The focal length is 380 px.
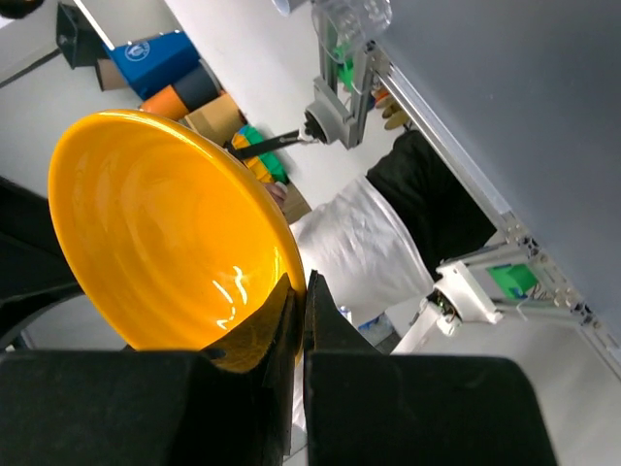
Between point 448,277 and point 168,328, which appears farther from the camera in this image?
point 448,277

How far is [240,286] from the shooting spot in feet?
0.60

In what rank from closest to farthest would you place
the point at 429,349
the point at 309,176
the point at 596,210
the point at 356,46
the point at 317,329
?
the point at 317,329 → the point at 596,210 → the point at 356,46 → the point at 429,349 → the point at 309,176

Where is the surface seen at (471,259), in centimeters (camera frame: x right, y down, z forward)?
(31.9, 6.0, 79.2)

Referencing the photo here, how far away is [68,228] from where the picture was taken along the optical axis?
0.17 meters

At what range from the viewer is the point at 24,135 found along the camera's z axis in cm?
255.4

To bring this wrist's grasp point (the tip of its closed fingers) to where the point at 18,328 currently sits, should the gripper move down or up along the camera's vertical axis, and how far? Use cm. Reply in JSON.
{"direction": "down", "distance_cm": 4.6}

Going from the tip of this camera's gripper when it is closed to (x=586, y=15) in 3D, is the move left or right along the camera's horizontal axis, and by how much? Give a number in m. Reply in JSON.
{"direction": "right", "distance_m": 0.221}

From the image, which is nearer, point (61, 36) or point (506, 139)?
point (506, 139)

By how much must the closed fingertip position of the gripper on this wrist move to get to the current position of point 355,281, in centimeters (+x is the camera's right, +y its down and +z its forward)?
(9.0, 9.3, 70.6)

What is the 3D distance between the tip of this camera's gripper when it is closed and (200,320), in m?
0.07

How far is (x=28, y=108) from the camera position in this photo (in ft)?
8.45

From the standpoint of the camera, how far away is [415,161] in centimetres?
96.5

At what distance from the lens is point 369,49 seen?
24.85 inches

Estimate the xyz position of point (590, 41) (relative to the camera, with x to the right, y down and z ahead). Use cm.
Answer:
(22.6, -15.7, 31.2)

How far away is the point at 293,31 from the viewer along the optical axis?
6.951ft

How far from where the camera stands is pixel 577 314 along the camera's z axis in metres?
0.55

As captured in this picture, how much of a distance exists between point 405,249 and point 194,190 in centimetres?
74.6

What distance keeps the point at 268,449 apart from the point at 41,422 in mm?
50

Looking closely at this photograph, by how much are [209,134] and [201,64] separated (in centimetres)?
52.5

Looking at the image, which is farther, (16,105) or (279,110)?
(16,105)

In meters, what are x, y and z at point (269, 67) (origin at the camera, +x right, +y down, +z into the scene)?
(-0.278, -0.937, 2.176)

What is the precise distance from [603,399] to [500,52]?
0.97 meters

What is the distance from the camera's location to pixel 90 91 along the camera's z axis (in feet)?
8.36

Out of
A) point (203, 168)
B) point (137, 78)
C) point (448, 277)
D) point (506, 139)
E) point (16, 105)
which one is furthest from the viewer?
point (16, 105)

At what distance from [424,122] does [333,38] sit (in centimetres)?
20.7

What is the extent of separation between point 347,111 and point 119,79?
217.8 cm
